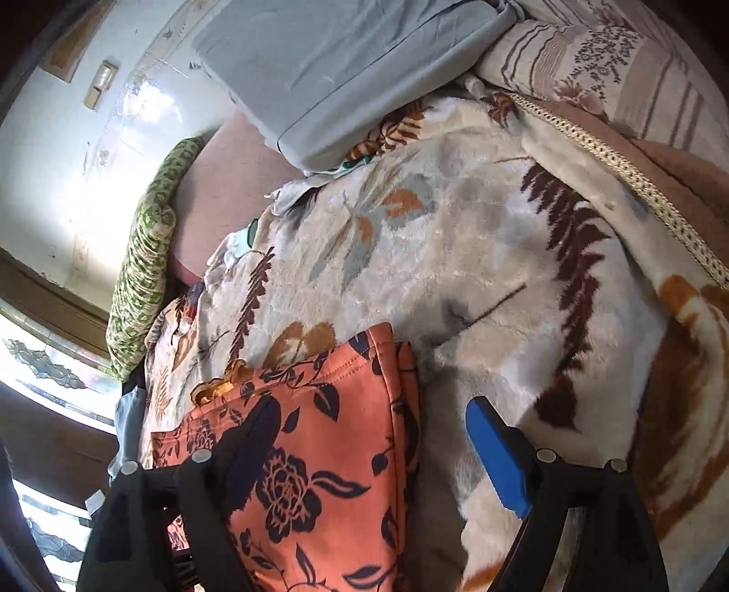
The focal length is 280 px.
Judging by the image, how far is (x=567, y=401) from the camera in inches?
3.77

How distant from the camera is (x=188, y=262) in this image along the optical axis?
57.2 cm

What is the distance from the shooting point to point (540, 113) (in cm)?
17.0

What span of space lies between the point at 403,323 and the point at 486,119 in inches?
9.70

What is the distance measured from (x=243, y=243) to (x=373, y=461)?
448 millimetres

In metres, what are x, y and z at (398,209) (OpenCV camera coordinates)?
(0.028, -0.106, 0.250)

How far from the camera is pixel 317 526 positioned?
0.468 ft

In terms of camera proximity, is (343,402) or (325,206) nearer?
(343,402)

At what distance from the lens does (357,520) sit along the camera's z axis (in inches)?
5.05

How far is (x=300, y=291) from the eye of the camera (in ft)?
1.021

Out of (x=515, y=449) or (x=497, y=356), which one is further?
(x=497, y=356)

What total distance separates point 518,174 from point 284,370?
26.6 cm

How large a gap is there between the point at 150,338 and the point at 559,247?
93.4 centimetres

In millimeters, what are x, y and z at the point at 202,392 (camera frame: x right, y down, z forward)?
(-238, 103, 340)

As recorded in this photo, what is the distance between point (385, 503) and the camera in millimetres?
123

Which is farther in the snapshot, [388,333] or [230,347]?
[230,347]

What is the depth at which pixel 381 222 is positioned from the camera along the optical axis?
0.264 metres
